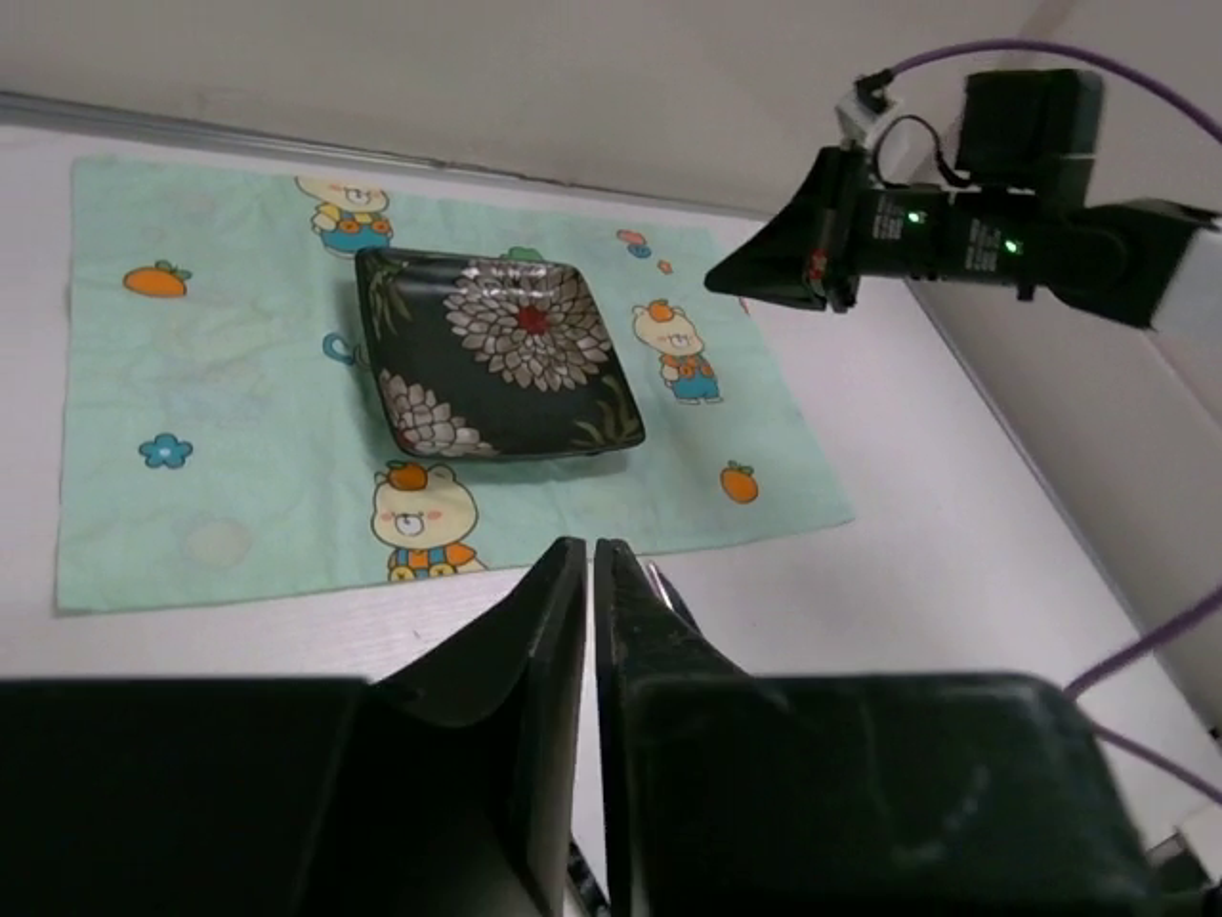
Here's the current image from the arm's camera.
The width across the dark flowered plate works out to 192mm.
In camera coordinates, the dark flowered plate has a depth of 566mm.
